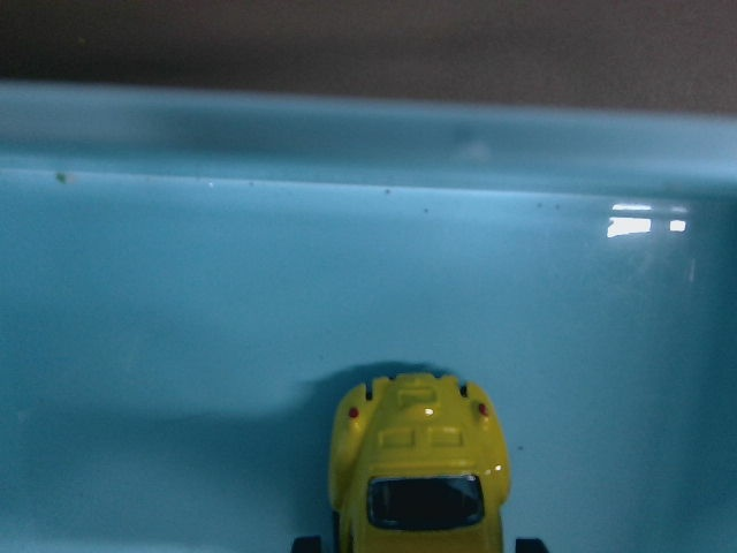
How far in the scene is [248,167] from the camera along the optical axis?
13.9 cm

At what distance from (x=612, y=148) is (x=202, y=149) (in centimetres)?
10.6

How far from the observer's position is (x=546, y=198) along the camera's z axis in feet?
0.463

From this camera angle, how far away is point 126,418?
0.503 ft

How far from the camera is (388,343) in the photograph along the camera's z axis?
150 mm

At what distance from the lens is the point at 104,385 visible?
15.1 cm

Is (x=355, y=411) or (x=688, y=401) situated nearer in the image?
(x=355, y=411)

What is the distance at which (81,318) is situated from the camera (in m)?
0.147

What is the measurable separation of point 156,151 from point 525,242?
10.0cm

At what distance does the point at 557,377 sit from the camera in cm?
15.2

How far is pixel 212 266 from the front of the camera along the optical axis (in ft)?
0.474

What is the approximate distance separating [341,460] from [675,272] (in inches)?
4.06

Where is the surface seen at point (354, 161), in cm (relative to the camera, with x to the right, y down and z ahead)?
(-0.4, -2.9, 13.9)

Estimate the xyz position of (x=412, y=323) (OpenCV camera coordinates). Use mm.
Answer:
(12, 14, 149)

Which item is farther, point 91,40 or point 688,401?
point 688,401

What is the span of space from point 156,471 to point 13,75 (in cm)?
11.4

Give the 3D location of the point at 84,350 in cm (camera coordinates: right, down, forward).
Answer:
(-8.0, 2.1, 14.9)

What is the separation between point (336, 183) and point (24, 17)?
0.287ft

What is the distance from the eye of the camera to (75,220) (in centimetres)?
14.1

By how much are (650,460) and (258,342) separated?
12.1cm

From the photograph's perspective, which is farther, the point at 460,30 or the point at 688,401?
the point at 688,401
